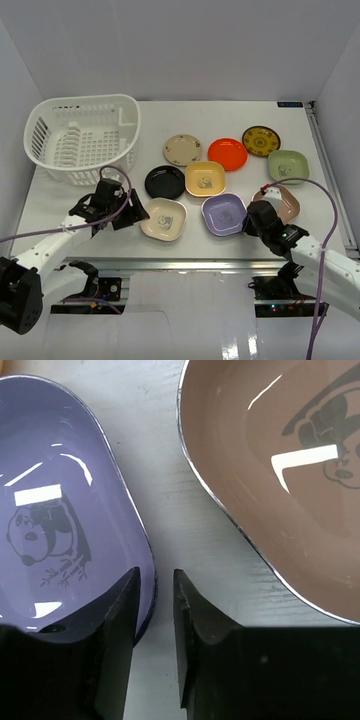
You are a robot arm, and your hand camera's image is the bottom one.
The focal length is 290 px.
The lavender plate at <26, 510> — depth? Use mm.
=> 162 millimeters
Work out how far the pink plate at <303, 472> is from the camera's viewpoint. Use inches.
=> 5.6 inches
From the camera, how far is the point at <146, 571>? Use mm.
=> 158 millimeters
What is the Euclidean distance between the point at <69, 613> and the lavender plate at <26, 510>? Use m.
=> 0.063 meters
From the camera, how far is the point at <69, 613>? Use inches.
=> 6.5 inches
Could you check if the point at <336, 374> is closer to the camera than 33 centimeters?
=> yes
